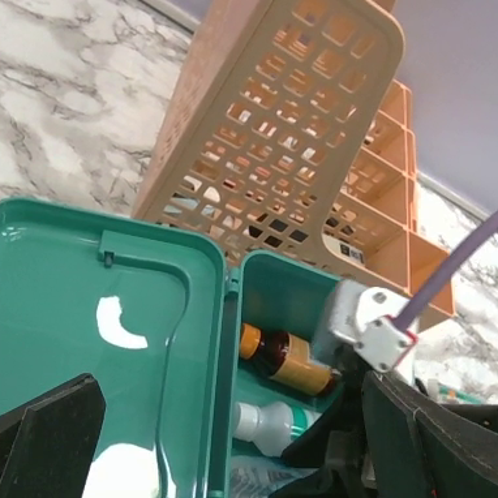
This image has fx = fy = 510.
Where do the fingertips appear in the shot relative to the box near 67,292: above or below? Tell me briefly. The fingertips appear below the box near 67,292 in the shot.
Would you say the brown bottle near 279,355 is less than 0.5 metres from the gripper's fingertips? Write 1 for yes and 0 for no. 1
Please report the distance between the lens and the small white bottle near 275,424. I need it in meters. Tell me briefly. Approximately 0.409 metres.
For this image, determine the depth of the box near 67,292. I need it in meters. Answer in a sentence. It's 0.333 metres away.
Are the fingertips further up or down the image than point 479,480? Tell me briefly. The fingertips are further up in the image.
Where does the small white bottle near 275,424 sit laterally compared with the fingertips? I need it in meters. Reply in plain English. 0.024 metres right to line up with the small white bottle near 275,424.
